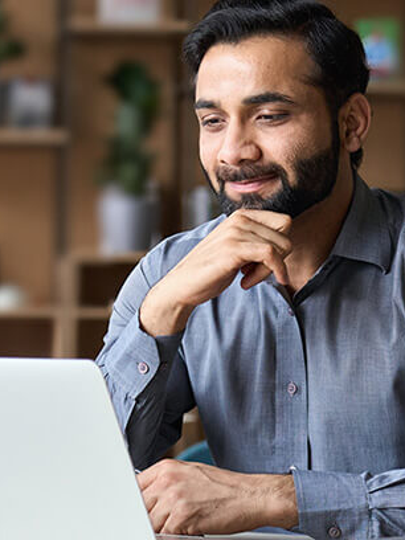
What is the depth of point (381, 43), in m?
4.938
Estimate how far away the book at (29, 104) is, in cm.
478.9
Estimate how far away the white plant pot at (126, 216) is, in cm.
468.4
